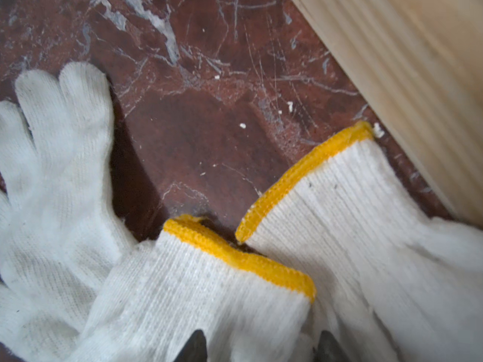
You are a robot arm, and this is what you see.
If the photo were rotated 180 degrees, which side would the clipped glove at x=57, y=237 end up on, left or right?
Right.
Going by the picture, should the clipped glove be shifted left or right to make it more off-centre?
Left.
Scanning the camera image from right to left, does the yellow cuff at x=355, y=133 show up later than the gripper?
No.
